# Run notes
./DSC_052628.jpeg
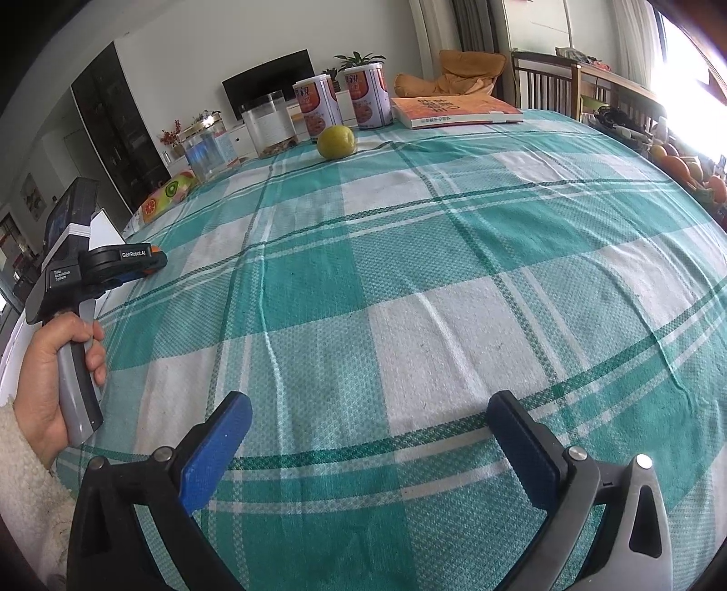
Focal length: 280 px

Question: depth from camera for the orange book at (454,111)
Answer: 34.1 cm

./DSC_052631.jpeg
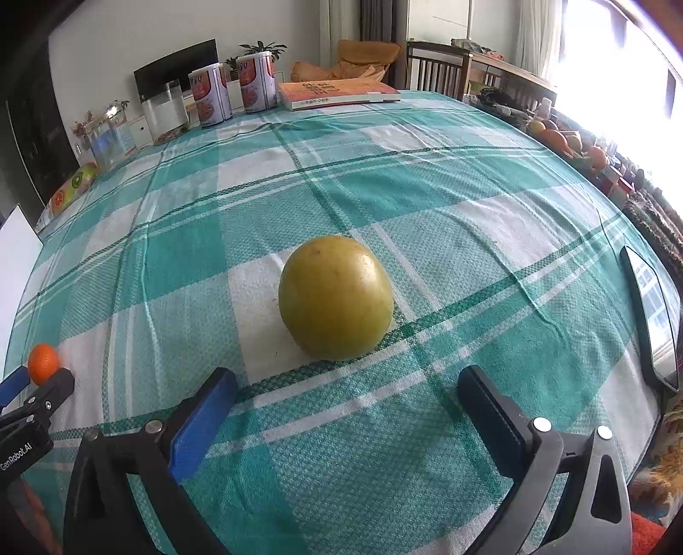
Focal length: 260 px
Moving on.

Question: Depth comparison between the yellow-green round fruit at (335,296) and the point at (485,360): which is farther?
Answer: the point at (485,360)

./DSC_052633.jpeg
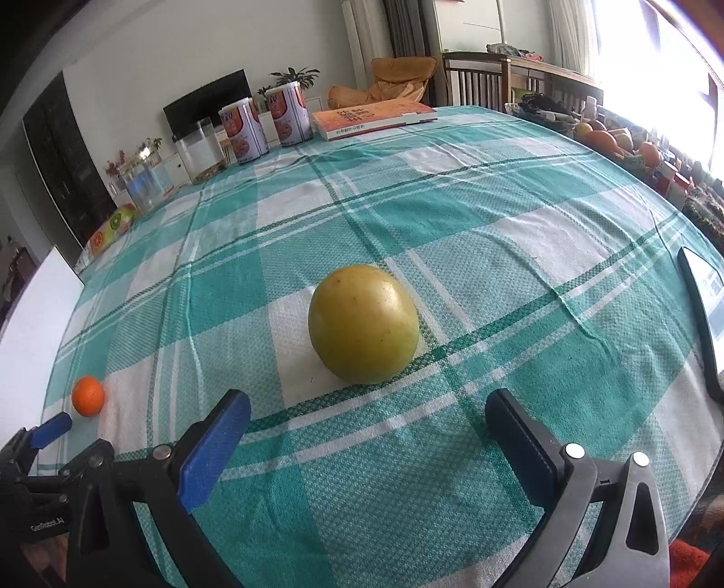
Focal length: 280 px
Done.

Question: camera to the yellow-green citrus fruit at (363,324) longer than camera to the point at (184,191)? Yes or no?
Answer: no

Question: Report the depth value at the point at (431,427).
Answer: 10.9 cm

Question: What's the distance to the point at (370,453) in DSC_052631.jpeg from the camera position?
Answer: 9.1 cm

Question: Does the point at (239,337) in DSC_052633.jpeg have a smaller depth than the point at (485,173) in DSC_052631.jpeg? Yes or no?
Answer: yes

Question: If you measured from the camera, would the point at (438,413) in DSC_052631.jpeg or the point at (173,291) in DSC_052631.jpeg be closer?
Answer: the point at (438,413) in DSC_052631.jpeg

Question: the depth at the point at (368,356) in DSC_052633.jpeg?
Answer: 10.3 cm

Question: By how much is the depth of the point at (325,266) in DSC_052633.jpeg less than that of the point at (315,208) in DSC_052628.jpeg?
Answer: 5.8 cm

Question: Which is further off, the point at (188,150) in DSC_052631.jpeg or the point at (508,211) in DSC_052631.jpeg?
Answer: the point at (188,150) in DSC_052631.jpeg

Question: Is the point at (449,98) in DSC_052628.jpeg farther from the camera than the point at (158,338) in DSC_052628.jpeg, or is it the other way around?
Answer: the point at (449,98) in DSC_052628.jpeg

